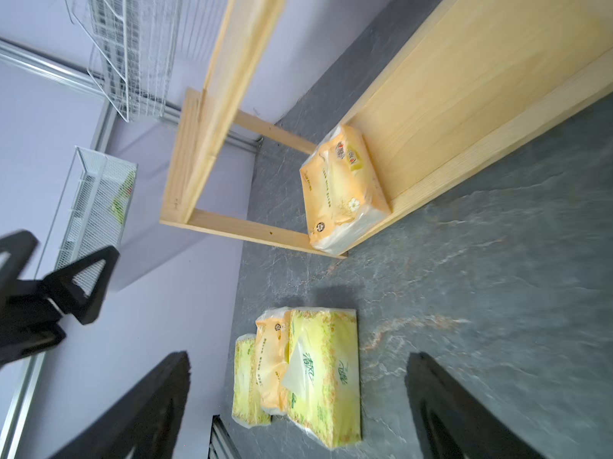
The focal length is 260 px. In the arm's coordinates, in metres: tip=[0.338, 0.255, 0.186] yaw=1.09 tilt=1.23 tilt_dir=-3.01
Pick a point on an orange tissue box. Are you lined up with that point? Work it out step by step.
Orange tissue box: at (343, 190)
Where the gripper would land if lowered straight down: (514, 363)
Offset right in the image ≈ -0.087 m
Offset up in the image ≈ 0.152 m
Image right, in the arm's axes = (cos(yaw), sin(yaw)) = (cos(1.09), sin(1.09)) = (0.462, 0.887)
Image up, in the arm's axes = (-sin(yaw), cos(yaw)) = (-0.887, 0.462)
Move = offset right * image right + offset up * image up = -0.087 * (0.462, 0.887) + 0.152 * (-0.887, 0.462) = (-0.175, -0.007) m
Goal = tip + move = (0.338, 0.255) + (-0.175, -0.007) = (0.163, 0.248) m
Distance to move = sqrt((-0.175)^2 + (-0.007)^2) = 0.175 m
Lined up (within 0.02 m)? 0.175 >= 0.02, so no
